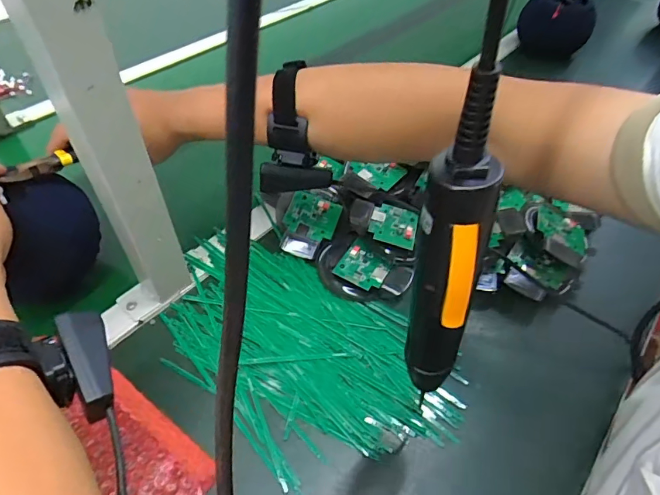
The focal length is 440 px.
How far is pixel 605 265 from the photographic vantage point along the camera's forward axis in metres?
0.500

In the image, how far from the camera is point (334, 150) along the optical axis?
0.402m

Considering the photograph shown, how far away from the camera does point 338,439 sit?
37.9 centimetres

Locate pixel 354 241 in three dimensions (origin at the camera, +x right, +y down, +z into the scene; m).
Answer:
(0.029, -0.006, 0.509)

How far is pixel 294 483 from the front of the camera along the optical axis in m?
0.356

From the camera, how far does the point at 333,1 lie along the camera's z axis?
1070 millimetres

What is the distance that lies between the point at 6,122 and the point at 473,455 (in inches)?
30.76

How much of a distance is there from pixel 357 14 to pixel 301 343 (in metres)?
1.026

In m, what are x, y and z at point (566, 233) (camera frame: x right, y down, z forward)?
(0.268, -0.016, 0.501)

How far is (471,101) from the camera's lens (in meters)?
0.163

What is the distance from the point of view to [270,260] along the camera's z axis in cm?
51.4

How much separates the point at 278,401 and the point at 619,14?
114.9 cm

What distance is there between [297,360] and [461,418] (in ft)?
0.517

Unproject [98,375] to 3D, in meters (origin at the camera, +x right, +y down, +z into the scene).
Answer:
(-0.146, 0.081, 0.279)

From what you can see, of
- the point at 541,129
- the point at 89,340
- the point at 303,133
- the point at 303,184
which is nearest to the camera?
the point at 89,340

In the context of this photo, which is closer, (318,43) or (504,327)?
(504,327)

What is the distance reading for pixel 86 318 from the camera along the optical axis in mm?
303

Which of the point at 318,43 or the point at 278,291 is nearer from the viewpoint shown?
the point at 278,291

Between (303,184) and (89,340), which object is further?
(303,184)

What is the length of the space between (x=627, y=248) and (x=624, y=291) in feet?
0.190

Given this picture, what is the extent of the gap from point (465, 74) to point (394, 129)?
6.8 centimetres

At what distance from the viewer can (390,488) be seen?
35.9 cm

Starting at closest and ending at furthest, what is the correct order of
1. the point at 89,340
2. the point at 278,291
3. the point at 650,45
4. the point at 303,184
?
the point at 89,340 < the point at 303,184 < the point at 278,291 < the point at 650,45
